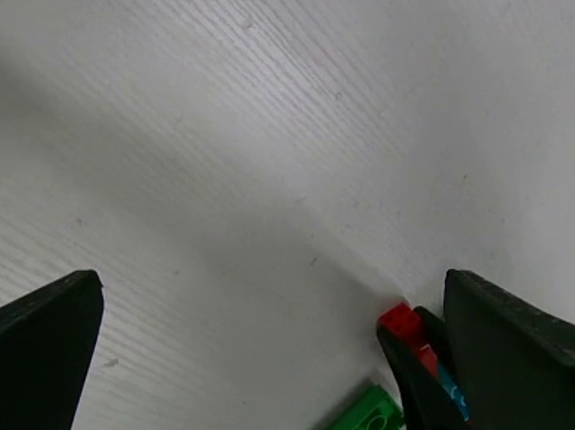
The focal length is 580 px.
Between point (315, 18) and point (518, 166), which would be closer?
point (315, 18)

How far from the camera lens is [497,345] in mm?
111

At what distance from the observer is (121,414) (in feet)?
0.793

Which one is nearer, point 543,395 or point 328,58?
point 543,395

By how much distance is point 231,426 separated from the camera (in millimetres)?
274

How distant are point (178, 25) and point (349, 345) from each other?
175 mm

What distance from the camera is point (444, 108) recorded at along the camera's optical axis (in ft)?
0.858

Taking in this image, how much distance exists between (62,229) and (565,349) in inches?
6.52

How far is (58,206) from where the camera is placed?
0.646ft

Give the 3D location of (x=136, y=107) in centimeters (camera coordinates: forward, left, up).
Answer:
(19.7, 5.1, 3.7)

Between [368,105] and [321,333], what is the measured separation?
0.110 metres

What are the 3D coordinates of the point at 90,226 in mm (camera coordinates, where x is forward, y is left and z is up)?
(205, 70, -4)

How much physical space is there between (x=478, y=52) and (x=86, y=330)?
0.205m

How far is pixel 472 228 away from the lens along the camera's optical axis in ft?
0.990

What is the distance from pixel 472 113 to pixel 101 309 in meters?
0.194

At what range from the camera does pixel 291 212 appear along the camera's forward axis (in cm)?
24.3

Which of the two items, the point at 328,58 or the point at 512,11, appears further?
the point at 512,11

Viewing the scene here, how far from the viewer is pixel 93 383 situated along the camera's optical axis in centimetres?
23.0

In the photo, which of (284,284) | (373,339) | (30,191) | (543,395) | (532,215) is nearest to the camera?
(543,395)

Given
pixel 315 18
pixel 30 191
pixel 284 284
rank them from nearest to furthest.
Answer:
pixel 30 191 < pixel 315 18 < pixel 284 284

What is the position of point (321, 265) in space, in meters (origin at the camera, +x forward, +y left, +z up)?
(0.262, -0.015, -0.023)

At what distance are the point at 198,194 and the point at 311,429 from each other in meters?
0.152

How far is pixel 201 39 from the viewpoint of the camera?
0.199 metres
